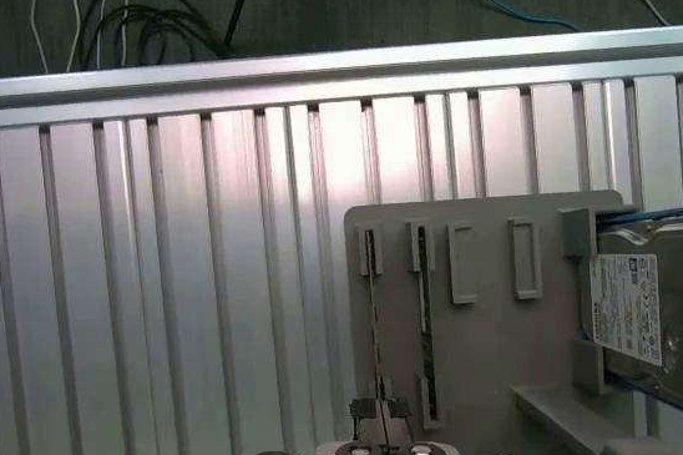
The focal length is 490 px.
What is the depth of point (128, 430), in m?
0.364
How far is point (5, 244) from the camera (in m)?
0.363
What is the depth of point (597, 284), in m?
0.328
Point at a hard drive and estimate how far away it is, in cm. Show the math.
Position in the image: (663, 283)
Opposite edges: (663, 218), (670, 401)
Apparent size = sqrt((670 - 663)**2 + (401 - 218)**2) = 183 px
Actual size ~ 9.9 cm
Distance from the camera = focal length * actual size / apparent size = 490 * 9.9 / 183 = 26.5 cm
